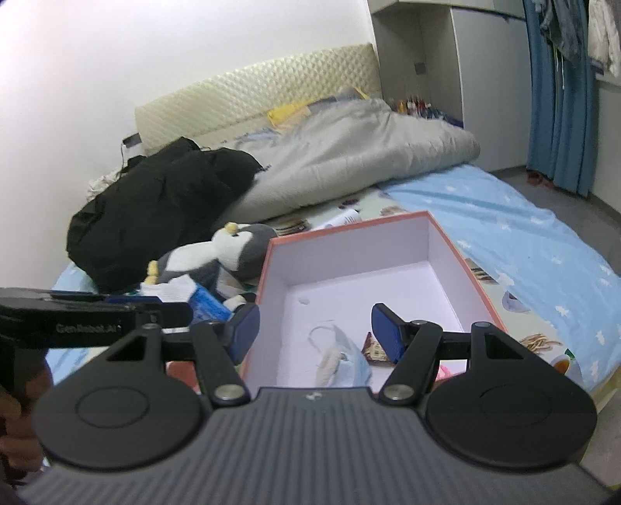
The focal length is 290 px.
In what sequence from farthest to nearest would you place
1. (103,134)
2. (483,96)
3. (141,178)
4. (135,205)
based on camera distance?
(103,134) > (483,96) > (141,178) > (135,205)

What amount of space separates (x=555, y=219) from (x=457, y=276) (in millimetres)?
443

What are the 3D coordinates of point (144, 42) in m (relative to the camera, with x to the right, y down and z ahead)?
(-1.263, -1.464, 1.458)

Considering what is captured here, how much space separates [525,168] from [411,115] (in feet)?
3.55

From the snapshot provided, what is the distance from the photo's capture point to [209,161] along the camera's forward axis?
714mm

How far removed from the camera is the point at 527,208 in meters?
0.61

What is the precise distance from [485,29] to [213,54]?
1858 mm

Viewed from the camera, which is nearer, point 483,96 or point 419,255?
point 419,255

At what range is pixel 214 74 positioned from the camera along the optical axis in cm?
170.5

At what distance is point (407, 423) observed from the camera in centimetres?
4.6

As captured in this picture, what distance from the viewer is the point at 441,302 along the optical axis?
0.46 metres

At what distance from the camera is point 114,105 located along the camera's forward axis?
1649mm

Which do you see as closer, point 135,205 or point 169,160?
point 135,205

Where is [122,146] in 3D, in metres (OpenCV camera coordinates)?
(-1.543, -0.750, 1.827)

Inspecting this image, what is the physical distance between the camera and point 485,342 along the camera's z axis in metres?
0.08

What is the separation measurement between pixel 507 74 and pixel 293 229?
189.4 cm

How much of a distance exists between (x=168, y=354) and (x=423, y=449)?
7.7 centimetres

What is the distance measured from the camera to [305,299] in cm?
54.6

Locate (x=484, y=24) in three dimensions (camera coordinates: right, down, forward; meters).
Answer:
(1.088, -1.394, 1.214)

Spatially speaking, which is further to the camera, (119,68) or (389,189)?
(119,68)

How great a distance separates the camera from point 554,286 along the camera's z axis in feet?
1.33

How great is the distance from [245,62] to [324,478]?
7.076 ft

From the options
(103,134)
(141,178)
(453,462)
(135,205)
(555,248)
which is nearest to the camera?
(453,462)
